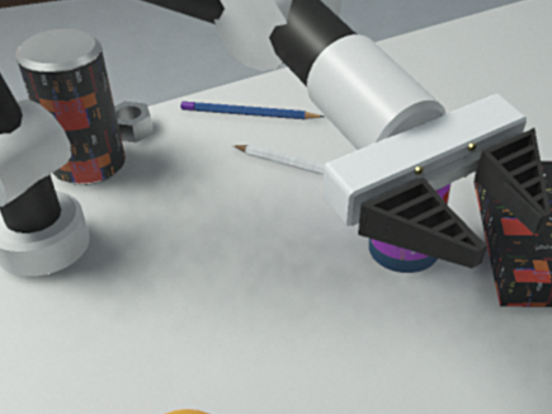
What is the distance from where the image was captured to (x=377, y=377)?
0.503 m

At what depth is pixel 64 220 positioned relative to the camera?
0.590 metres

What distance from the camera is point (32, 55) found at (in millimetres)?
610

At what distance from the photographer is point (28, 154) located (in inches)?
21.10

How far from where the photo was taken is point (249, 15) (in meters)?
0.436

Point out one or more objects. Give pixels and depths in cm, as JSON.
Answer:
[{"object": "nut", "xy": [133, 121], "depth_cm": 71.8}, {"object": "pencil", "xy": [248, 111], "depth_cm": 75.2}, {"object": "can", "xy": [75, 100], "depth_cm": 62.0}]

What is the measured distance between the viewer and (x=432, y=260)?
58.0cm

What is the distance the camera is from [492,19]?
0.913 meters
